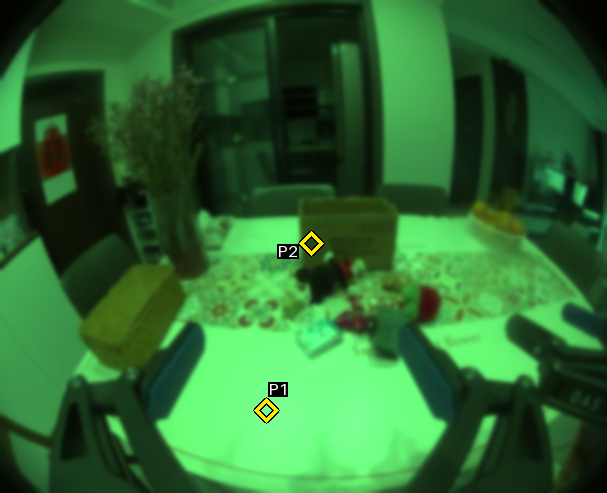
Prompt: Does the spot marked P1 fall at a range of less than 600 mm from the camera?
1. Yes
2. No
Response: 1

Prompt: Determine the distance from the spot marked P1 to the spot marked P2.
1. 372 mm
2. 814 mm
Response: 1

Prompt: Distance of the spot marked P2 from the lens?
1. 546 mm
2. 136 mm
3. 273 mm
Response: 1

